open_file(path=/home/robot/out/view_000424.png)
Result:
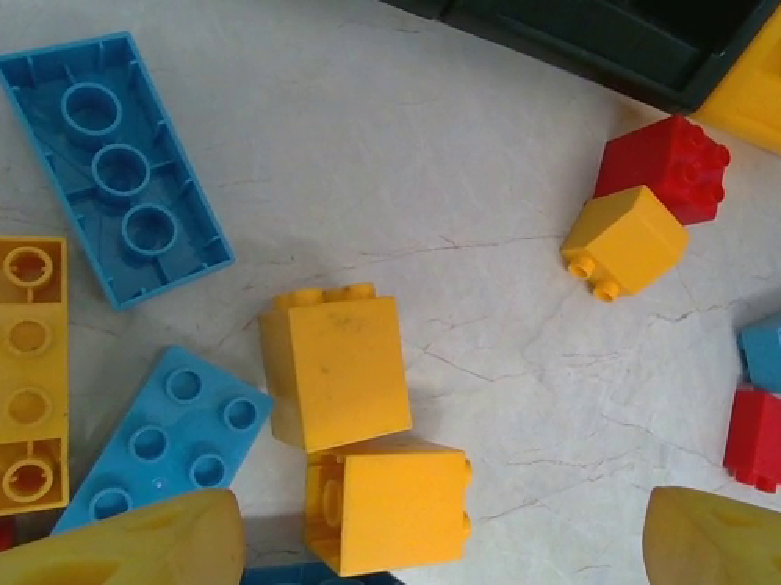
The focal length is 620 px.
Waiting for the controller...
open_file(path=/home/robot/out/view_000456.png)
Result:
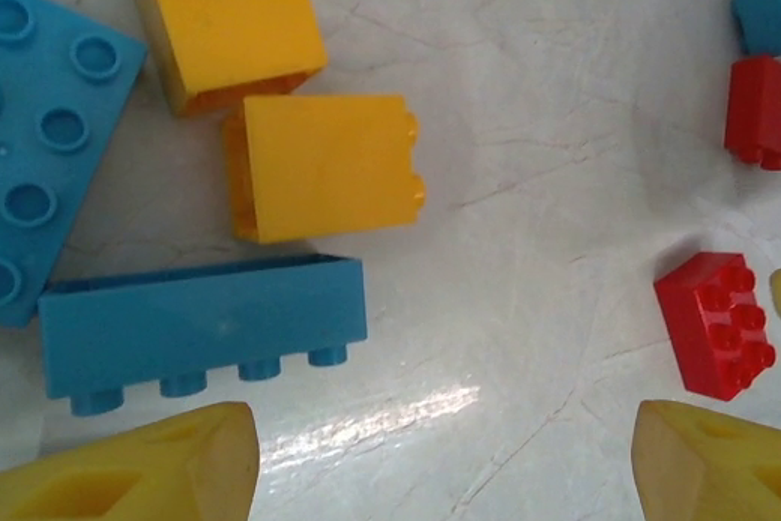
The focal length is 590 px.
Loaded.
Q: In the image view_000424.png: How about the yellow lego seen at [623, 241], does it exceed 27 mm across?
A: Yes.
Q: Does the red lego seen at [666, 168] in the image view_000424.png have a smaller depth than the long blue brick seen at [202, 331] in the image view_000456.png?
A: No.
